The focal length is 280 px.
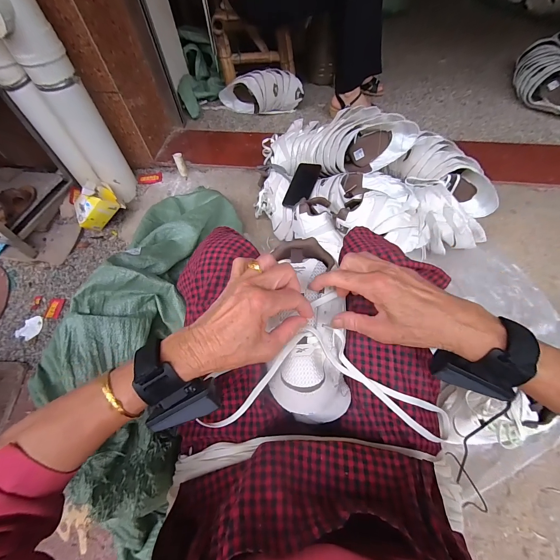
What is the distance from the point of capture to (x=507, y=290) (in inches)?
29.86

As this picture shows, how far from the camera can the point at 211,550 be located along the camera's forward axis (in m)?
0.214

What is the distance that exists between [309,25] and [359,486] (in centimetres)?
146.9

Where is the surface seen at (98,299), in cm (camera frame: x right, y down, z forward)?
(-32.0, 3.4, 47.9)

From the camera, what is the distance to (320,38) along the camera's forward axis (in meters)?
1.121

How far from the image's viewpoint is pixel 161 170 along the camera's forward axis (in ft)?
3.473

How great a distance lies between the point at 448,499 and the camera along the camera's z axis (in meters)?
0.327

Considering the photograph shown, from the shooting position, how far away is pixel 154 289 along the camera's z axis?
521mm

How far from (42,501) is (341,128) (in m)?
0.912

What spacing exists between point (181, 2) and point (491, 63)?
138.4 centimetres

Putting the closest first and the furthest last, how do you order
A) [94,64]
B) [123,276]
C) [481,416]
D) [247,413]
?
[247,413], [123,276], [481,416], [94,64]

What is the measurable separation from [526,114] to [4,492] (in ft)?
5.261

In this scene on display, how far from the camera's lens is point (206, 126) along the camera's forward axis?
3.736 ft

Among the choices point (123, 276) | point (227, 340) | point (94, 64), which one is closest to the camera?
point (227, 340)

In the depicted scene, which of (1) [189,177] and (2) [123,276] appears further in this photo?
(1) [189,177]

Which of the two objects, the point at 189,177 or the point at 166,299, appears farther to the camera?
the point at 189,177

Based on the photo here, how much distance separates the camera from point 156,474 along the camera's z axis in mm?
394

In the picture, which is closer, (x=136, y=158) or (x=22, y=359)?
(x=22, y=359)

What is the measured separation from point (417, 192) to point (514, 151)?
0.479m

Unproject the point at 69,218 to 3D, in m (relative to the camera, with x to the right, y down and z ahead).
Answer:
(-0.792, -0.231, 1.026)

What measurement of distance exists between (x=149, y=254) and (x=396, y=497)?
56.5 cm

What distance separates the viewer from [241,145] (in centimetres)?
109.5

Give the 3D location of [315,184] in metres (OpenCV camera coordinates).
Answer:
(0.105, -0.280, 0.814)
